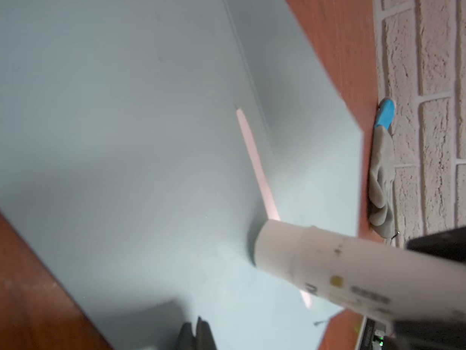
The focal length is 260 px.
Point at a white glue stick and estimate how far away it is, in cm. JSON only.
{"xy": [393, 283], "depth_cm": 8.0}
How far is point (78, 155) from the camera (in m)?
0.070
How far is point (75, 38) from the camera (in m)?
0.070
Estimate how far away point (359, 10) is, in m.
0.348
